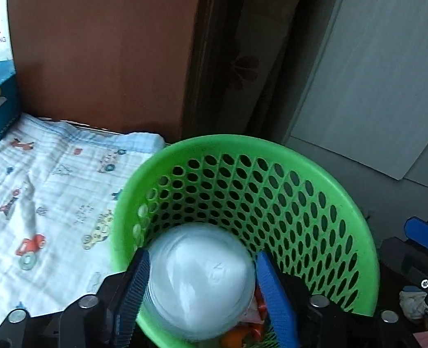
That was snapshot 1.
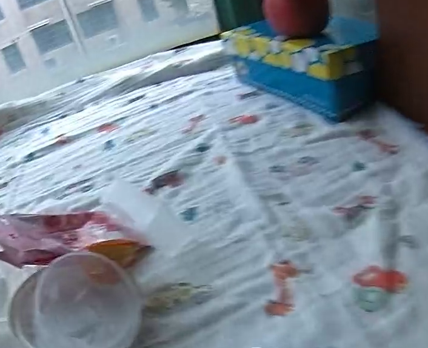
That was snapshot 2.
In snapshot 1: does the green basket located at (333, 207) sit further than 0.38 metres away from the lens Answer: no
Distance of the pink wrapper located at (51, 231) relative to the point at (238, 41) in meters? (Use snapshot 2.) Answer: The 3D distance between the point at (238, 41) and the pink wrapper located at (51, 231) comes to 0.384 metres.
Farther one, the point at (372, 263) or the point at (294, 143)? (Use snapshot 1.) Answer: Between the point at (294, 143) and the point at (372, 263), the one that lies farther from the camera is the point at (294, 143).
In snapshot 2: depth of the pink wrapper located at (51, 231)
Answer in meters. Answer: As far as I can tell, the pink wrapper located at (51, 231) is 0.267 metres from the camera.
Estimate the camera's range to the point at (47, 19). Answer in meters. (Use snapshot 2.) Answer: The image puts the point at (47, 19) at a depth of 0.643 metres.
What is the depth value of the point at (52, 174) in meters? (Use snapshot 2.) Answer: Looking through the camera, the point at (52, 174) is about 0.453 metres away.
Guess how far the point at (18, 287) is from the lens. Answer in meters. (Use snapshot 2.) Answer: From where the picture was taken, the point at (18, 287) is about 0.239 metres away.
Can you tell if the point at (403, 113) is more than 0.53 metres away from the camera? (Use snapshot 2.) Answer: no
